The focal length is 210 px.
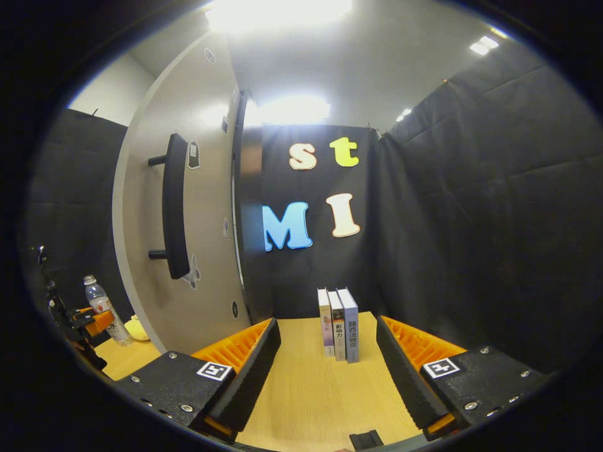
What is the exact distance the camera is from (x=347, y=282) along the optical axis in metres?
1.075

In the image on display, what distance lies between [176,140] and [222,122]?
302mm

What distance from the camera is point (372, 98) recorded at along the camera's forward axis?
7.360ft

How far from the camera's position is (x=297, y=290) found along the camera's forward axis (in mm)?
1084

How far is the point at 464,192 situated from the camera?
0.575 meters

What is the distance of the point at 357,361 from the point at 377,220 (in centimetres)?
88.9

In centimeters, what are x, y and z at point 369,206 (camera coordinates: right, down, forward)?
(40.7, -13.8, 116.7)

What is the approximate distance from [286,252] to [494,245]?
100.9 centimetres

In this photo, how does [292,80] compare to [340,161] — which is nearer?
[340,161]

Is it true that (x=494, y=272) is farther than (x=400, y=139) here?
No

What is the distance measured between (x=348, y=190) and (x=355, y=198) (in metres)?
0.070

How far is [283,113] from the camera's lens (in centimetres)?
263.6

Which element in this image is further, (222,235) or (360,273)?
(360,273)

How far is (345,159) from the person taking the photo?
49.68 inches

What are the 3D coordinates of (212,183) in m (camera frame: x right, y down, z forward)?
(-0.170, -0.090, 0.349)

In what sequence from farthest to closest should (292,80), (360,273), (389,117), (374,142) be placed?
(389,117) → (292,80) → (374,142) → (360,273)

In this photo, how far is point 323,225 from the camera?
1155 millimetres

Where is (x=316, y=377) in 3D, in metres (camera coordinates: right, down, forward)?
(0.022, 0.480, 0.410)

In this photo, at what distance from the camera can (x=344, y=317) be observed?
46.7 centimetres

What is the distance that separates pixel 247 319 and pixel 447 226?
82.9 cm

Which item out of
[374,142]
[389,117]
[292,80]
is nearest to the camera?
[374,142]

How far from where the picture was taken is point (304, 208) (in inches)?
46.45

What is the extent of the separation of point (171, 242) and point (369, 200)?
3.873ft
